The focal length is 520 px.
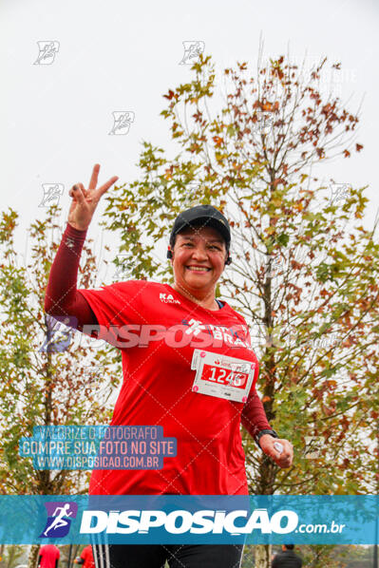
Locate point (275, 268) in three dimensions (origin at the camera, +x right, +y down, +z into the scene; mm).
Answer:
(899, -163, 5425)

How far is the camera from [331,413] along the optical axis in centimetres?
439

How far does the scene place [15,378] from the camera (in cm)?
714

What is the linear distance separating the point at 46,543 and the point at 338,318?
28.7 ft

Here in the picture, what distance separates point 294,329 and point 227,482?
9.51 ft

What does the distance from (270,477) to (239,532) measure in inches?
143

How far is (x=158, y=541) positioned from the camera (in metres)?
1.94

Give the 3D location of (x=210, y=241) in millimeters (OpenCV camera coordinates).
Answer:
(97, -196, 2422)

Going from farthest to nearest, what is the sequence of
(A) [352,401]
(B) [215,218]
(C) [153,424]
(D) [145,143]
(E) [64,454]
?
1. (E) [64,454]
2. (D) [145,143]
3. (A) [352,401]
4. (B) [215,218]
5. (C) [153,424]

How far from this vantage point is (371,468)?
15.9 feet

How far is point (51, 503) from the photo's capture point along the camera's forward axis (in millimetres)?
8658

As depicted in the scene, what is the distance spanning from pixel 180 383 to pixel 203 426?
19 cm

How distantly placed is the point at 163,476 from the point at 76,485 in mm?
7629

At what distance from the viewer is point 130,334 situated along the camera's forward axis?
206 centimetres

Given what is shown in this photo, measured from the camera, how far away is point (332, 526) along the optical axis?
530cm

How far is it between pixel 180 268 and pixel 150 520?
3.48 ft

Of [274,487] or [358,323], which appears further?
[274,487]

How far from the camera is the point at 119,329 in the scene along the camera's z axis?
2.04 meters

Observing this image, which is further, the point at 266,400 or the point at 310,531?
the point at 310,531

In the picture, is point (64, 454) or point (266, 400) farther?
point (64, 454)

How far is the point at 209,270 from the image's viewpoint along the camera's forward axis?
240 cm

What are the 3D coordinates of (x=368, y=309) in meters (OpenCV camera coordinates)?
(1.58, 0.22, 4.61)

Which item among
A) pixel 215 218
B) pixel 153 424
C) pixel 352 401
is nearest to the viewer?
pixel 153 424
